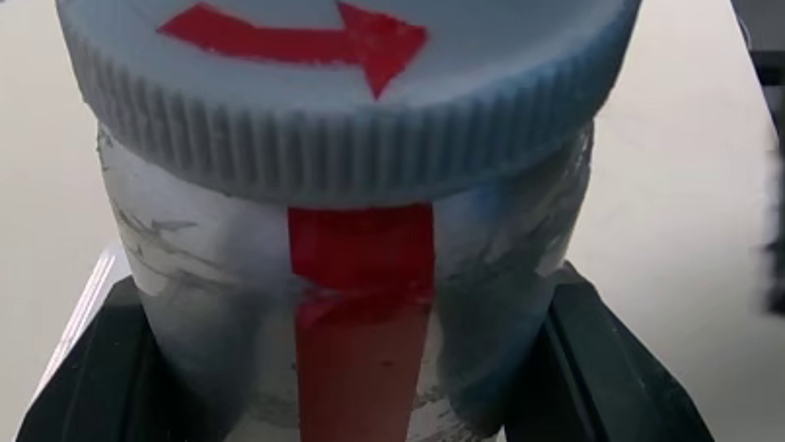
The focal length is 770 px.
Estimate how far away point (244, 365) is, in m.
0.081
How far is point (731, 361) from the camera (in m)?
0.276
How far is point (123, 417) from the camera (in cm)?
8.4
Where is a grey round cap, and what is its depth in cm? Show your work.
Position in the image: (334, 10)
Opposite edges: (59, 11), (635, 11)
Apparent span = 635 - 59 = 576 px
True span: about 4.8 cm
Depth = focal length * true span / apparent span = 770 * 4.8 / 576 = 6.4 cm
